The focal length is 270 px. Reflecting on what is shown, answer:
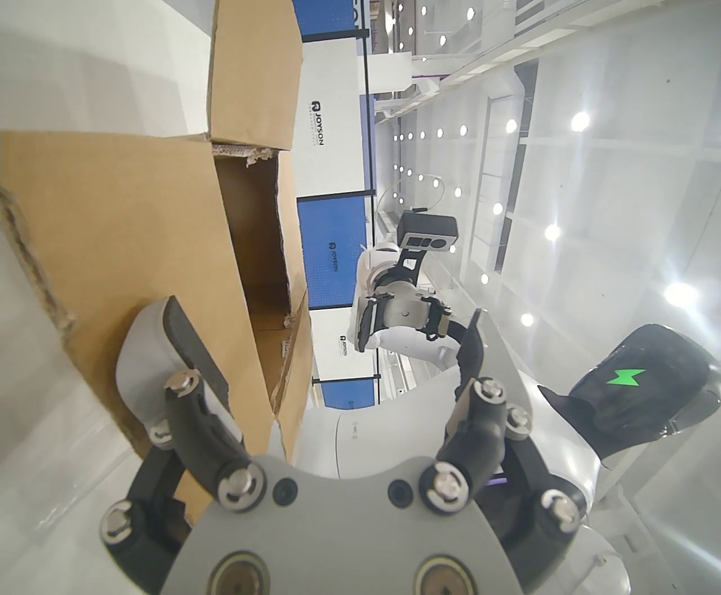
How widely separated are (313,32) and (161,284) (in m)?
3.237

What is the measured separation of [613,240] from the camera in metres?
3.948

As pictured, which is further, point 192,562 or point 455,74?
point 455,74

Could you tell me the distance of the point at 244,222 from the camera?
0.445 meters

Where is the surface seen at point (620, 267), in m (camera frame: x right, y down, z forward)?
(4.264, -0.531, 3.912)

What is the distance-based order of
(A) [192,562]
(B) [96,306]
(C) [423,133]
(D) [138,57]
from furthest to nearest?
(C) [423,133] > (D) [138,57] > (B) [96,306] > (A) [192,562]

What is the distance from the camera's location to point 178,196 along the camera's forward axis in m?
0.122

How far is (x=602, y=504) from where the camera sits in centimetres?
411.8

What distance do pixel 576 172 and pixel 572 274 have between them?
1.719 m

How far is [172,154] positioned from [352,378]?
13.774ft

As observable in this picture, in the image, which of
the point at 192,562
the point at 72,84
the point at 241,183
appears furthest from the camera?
the point at 241,183

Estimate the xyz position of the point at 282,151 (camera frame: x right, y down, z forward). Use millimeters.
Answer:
(-78, -189, 333)

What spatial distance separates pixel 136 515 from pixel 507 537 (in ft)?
0.309

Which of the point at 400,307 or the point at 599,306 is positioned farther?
the point at 599,306

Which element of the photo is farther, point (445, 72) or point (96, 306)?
point (445, 72)

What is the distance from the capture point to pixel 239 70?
0.493ft

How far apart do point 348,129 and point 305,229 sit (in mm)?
1129

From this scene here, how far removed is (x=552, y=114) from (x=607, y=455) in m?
6.065

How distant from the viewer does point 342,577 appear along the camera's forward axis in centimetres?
4.4

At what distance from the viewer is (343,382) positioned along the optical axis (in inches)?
158.76

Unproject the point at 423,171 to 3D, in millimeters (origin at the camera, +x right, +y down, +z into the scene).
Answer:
(2226, -3676, 7502)

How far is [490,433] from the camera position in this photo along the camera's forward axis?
0.066 m

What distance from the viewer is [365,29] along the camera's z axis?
2244 mm
